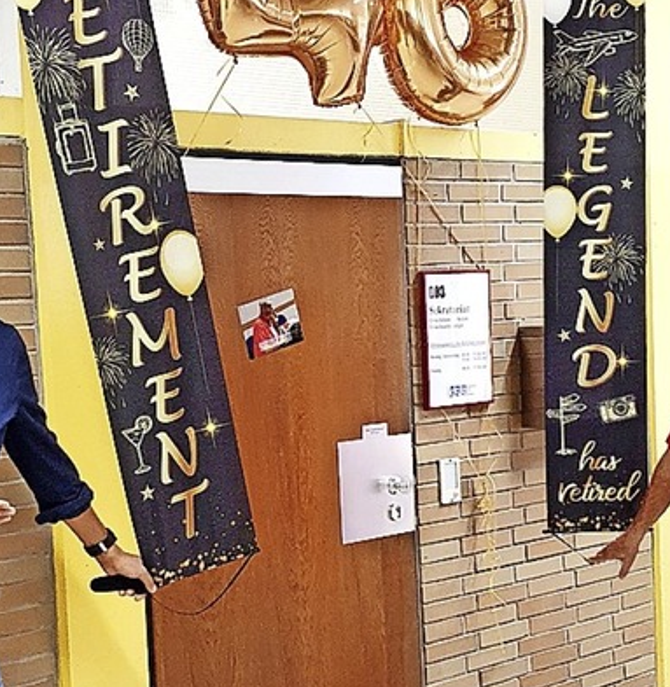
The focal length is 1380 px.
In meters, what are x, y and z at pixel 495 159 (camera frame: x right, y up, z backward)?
(0.56, 0.63, -4.76)

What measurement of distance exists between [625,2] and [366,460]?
1636mm

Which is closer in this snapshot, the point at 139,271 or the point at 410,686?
the point at 139,271

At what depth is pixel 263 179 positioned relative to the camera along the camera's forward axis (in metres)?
4.08

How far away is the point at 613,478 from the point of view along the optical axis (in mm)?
4292

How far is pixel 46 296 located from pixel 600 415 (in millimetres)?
1754

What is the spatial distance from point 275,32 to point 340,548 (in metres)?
1.59

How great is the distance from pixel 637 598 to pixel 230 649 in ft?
6.18

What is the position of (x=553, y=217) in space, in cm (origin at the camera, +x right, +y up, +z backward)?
(68, 39, -428)

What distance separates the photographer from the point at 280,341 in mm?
4156

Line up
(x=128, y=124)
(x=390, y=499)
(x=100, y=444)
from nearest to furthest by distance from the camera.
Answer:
(x=128, y=124) < (x=100, y=444) < (x=390, y=499)

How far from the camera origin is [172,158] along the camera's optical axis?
319cm

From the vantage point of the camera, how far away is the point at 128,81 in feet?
10.2

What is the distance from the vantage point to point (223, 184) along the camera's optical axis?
3995mm

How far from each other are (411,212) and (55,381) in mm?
1413

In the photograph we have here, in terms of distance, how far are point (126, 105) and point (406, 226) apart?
1.53 meters

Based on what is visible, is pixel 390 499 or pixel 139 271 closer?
pixel 139 271

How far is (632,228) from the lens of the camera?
13.9 ft

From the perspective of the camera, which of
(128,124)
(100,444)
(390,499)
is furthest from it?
(390,499)

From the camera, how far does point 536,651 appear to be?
4.86 metres

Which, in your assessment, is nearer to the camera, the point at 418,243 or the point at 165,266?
the point at 165,266

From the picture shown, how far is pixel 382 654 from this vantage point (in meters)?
4.42

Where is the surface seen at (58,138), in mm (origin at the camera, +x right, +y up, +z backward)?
(-614, 455, -3082)
